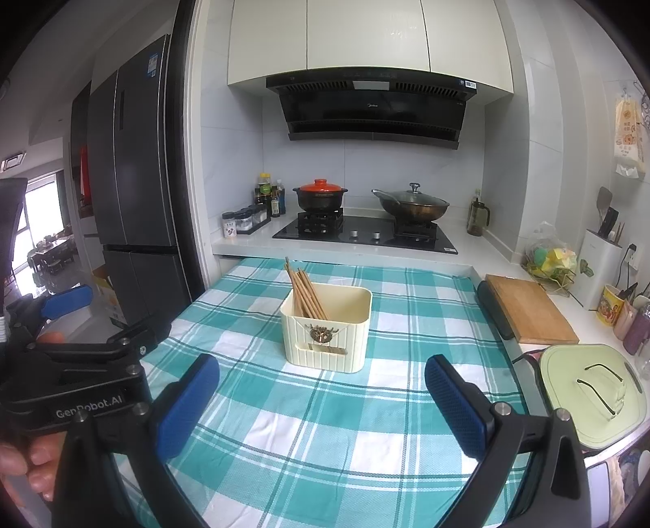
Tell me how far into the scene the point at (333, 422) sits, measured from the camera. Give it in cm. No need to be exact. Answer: I'd say 35 cm.
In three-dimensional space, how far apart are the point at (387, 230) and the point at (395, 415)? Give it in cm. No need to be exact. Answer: Approximately 87 cm.
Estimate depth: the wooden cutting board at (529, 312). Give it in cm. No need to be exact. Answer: Around 46 cm.
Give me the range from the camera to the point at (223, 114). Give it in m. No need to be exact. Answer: Looks like 0.90 m.
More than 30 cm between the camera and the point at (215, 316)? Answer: yes
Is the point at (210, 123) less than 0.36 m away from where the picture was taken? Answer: no
